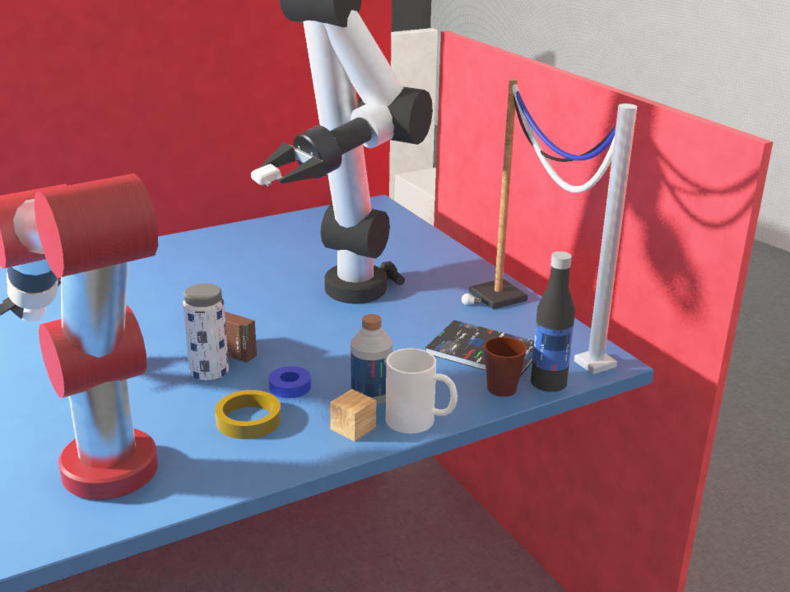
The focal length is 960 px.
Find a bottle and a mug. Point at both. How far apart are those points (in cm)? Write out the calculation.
Bottle: at (370, 358), depth ~ 148.5 cm
Mug: at (414, 390), depth ~ 142.1 cm
Difference in the image plane ~ 7.9 cm
Depth difference = 148.5 - 142.1 = 6.4 cm
Straight-line distance = sqrt(difference in the image plane**2 + depth difference**2) = sqrt(7.9**2 + 6.4**2) = 10.2 cm
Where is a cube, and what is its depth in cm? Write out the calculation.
Position in the image: (353, 414)
Edge pixels: (353, 389), (353, 440)
Apparent size = 440 - 389 = 51 px
Real size ~ 7.9 cm
Depth = focal length * real size / apparent size = 960 * 7.9 / 51 = 148.7 cm
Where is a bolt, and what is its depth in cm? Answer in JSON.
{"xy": [392, 272], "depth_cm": 190.8}
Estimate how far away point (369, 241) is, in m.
1.78
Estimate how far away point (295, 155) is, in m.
1.57
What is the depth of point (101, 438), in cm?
128.8
